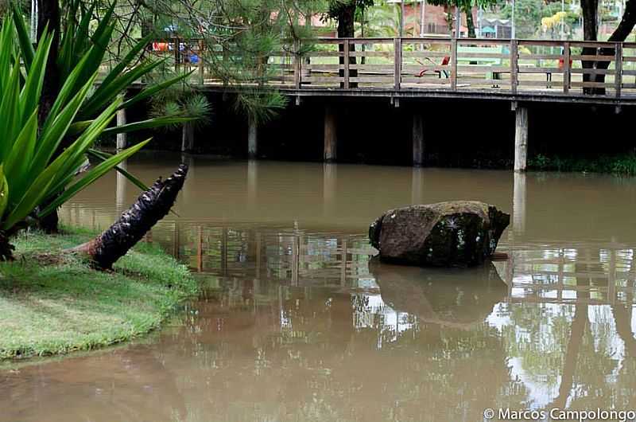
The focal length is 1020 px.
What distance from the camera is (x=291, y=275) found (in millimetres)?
10078

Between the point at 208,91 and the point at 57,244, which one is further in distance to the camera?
the point at 208,91

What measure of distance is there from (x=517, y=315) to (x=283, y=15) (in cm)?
417

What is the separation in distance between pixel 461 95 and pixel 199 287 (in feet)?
37.1

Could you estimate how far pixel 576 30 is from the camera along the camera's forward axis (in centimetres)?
5681

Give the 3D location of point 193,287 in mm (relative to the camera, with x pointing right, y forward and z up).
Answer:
(-1118, 9172, -682)

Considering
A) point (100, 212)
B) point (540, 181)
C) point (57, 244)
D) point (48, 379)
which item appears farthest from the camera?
point (540, 181)

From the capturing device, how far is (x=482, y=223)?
1049cm

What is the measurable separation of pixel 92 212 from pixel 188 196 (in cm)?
220

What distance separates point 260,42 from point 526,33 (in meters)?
44.4

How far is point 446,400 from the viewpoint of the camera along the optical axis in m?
6.37

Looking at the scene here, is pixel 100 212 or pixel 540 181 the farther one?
pixel 540 181

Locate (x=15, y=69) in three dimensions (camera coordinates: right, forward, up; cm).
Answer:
(-214, 721, 100)

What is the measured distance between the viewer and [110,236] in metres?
8.37

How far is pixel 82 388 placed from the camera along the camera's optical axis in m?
6.22

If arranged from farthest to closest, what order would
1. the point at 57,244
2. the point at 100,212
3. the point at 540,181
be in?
the point at 540,181 > the point at 100,212 > the point at 57,244

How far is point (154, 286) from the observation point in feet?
28.4

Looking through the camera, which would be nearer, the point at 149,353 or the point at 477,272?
the point at 149,353

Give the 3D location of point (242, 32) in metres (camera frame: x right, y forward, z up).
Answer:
(-0.80, 10.73, 1.88)

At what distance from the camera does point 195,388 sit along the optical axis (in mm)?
6430

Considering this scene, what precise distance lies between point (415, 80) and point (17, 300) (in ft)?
49.9

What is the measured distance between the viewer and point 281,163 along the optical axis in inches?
843

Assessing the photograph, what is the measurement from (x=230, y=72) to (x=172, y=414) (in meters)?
5.78
